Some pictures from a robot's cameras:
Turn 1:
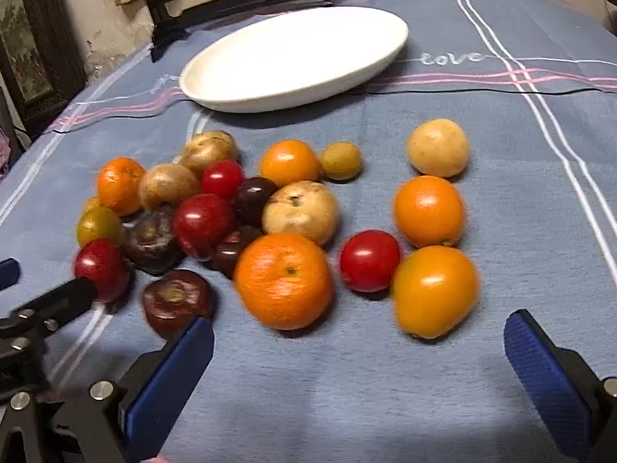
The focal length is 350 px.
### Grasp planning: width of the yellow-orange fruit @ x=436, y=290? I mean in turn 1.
The width across the yellow-orange fruit @ x=436, y=290 works out to 4.0 cm.

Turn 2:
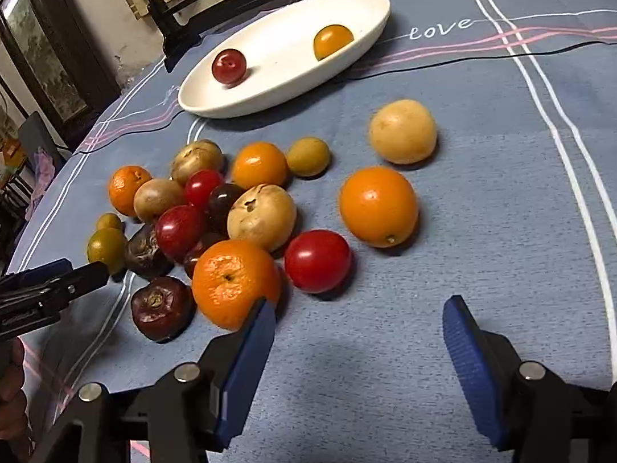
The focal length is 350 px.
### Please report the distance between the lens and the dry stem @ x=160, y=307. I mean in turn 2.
The dry stem @ x=160, y=307 has a depth from the camera of 17.5 cm.

